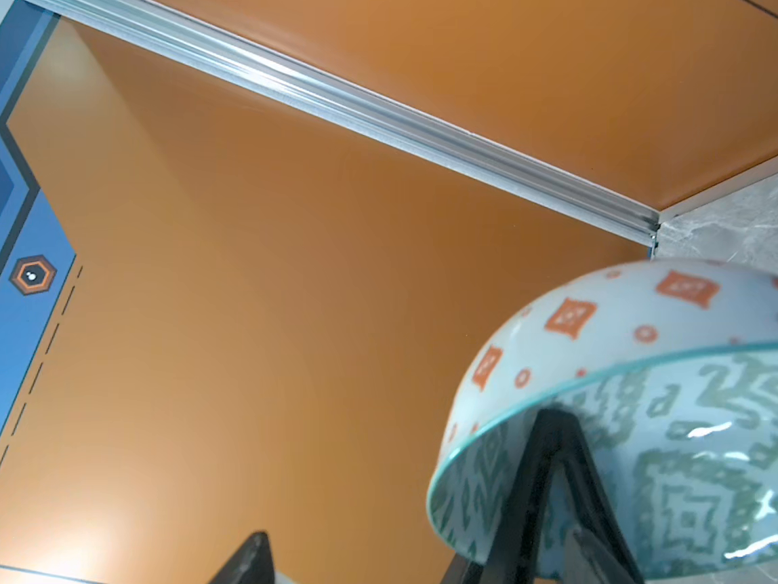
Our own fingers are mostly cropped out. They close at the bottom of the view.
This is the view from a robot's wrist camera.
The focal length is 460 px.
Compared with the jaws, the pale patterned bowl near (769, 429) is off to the right.
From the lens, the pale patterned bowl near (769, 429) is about 5 inches away.
